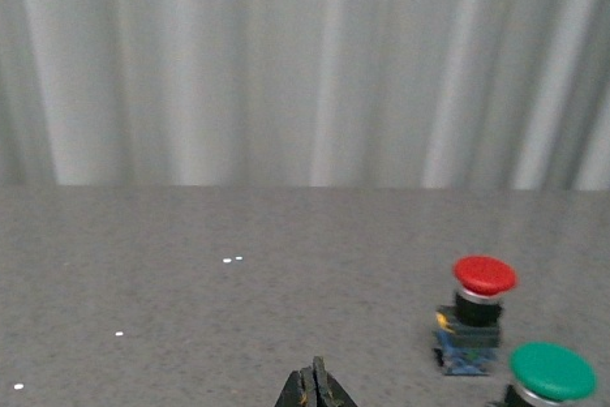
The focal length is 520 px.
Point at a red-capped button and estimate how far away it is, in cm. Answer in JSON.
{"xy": [484, 275], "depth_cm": 32.1}
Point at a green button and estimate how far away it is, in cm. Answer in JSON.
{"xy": [550, 371], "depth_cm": 24.7}
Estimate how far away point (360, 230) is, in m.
0.55
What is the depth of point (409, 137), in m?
0.63
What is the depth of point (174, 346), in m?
0.38
